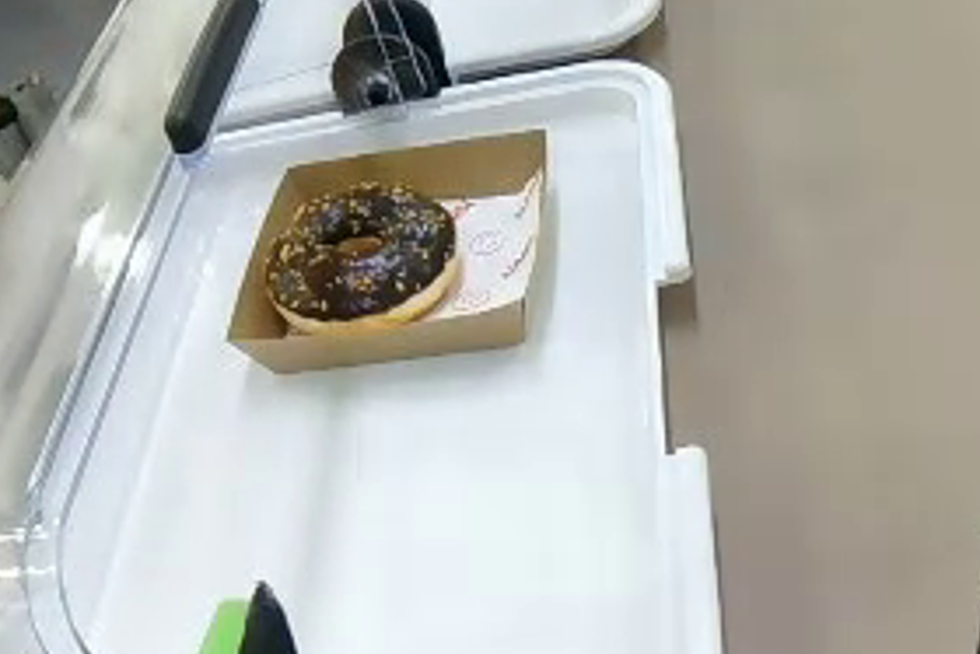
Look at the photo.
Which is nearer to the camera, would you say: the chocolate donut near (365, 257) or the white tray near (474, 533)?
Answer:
white tray
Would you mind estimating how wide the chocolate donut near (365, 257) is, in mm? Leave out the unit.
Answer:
91
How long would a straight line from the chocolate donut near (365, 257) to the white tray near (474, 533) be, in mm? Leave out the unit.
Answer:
158
